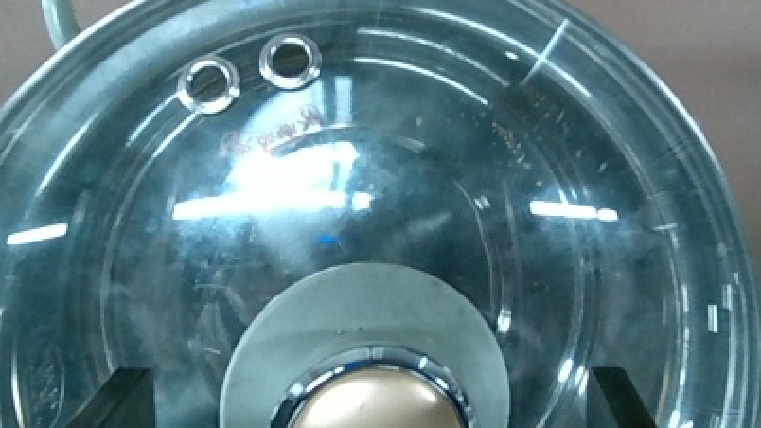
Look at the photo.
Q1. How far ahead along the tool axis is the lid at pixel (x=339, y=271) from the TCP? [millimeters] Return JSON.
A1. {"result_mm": 15}

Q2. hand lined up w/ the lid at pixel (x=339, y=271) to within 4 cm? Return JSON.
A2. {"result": true}

